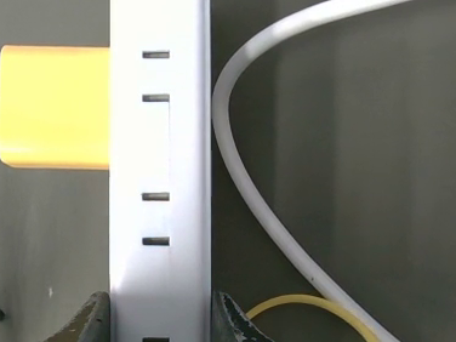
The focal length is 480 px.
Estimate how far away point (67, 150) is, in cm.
16.7
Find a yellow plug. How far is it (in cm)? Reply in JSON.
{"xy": [52, 89], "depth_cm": 16.8}
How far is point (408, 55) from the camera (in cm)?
15.1
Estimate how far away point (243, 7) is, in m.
0.197
